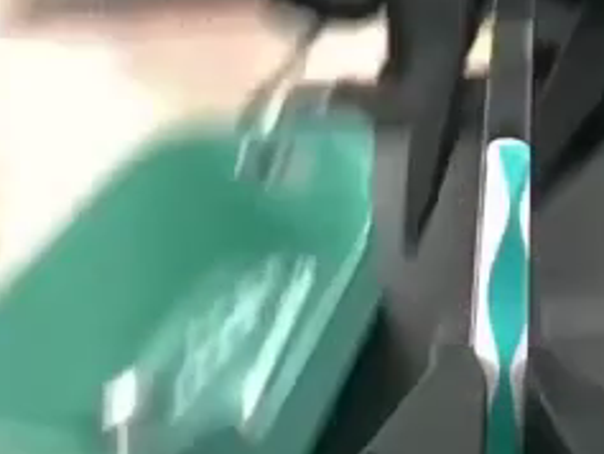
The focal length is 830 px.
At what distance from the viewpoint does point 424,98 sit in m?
0.233

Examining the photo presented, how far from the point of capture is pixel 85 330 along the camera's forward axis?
56.4cm

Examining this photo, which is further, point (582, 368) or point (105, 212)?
point (105, 212)

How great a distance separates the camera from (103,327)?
0.581 meters

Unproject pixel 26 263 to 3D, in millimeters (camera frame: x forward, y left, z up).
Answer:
(527, 163, -23)

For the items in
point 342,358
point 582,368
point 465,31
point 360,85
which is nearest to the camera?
point 465,31

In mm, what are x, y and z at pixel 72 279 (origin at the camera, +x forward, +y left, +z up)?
(558, 144, -34)

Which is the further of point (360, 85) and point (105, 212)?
point (360, 85)

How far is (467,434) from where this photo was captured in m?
0.077

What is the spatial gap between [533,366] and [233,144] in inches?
20.45

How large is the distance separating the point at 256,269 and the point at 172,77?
8.627 feet

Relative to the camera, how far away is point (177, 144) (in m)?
0.611

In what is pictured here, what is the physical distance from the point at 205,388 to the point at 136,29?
3335 millimetres

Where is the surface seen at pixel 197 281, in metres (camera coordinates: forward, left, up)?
(0.644, 0.076, -0.042)

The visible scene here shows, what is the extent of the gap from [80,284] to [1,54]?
3.534 meters

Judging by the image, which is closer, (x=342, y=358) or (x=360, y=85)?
(x=342, y=358)

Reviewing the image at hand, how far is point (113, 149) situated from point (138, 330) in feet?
7.571

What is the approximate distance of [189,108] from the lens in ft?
9.615

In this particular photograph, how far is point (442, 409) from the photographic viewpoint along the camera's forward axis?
8.3 centimetres

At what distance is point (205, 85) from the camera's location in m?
3.053

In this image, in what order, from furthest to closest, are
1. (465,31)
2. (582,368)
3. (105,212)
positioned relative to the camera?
(105,212), (582,368), (465,31)

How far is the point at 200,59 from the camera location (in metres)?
3.241

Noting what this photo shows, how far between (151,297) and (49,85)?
3.007 m
